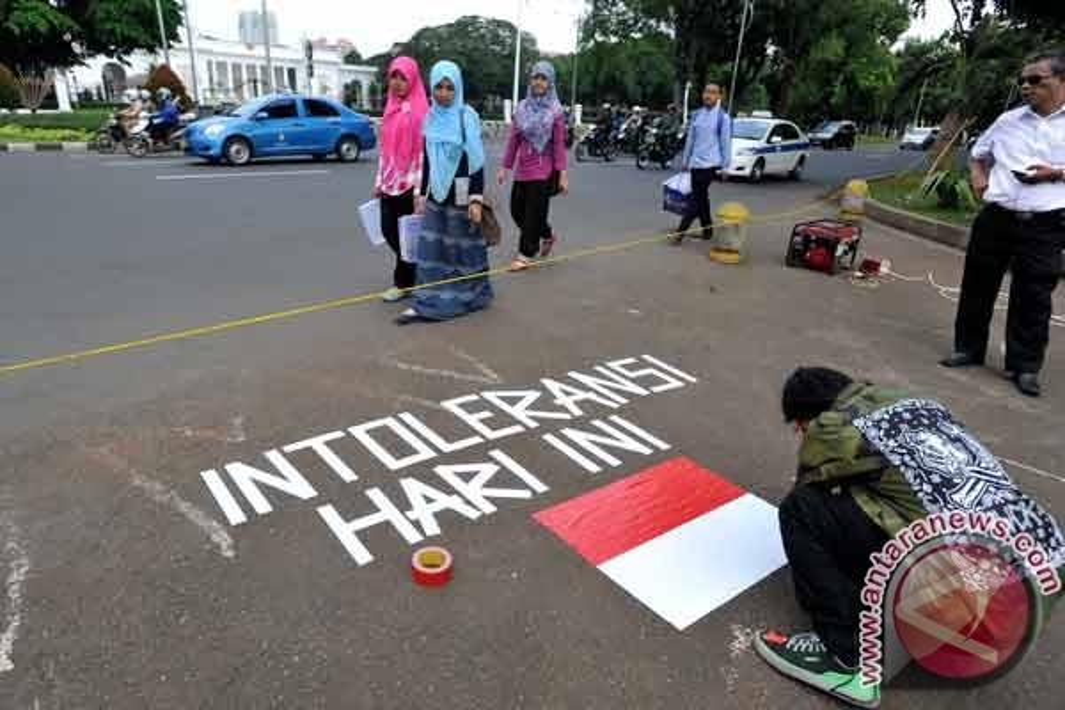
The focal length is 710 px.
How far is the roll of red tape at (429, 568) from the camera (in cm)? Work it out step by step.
Opposite edges: (410, 565), (453, 565)
Real size ≈ 14.7 cm
Size in the image = 453 - 410 = 43 px
Distance = focal length · real size / size in the image = 710 · 14.7 / 43 = 242.7 cm
